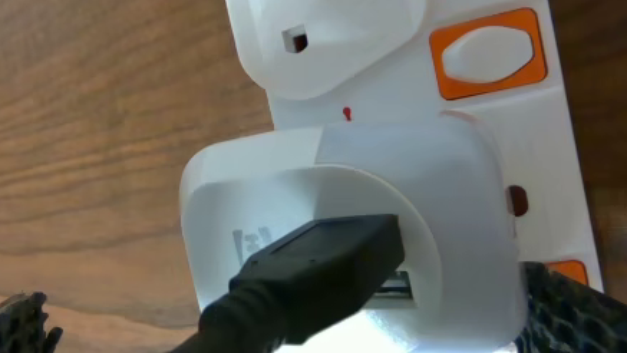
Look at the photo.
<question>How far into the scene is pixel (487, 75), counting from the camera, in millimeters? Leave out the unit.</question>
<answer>101</answer>
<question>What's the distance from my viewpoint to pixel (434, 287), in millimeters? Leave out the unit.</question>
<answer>81</answer>
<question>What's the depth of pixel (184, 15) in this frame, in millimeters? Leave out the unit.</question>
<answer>152</answer>
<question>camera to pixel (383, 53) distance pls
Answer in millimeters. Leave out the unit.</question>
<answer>105</answer>
